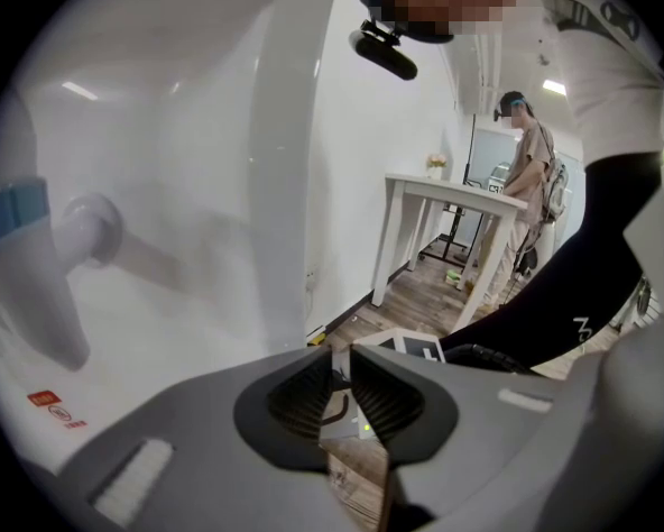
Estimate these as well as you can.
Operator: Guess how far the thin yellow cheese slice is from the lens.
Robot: This image doesn't seem to have a thin yellow cheese slice in it.
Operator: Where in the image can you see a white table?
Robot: (452, 198)
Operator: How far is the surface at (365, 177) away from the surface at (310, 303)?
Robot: Roughly 51.4 centimetres.
